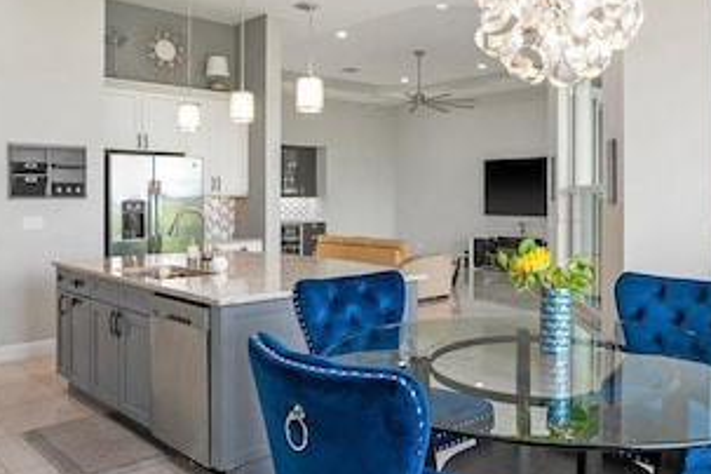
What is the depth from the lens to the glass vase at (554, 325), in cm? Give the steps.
Edges: (557, 288), (555, 354)
Real span parallel to the image plane ≈ 21.9 cm
Span in pixels = √((557 - 555)² + (354 - 288)²) = 66 px
Focal length ≈ 670 px
Distance from the camera = focal length · real span / span in pixels = 670 · 21.9 / 66 = 222.3 cm
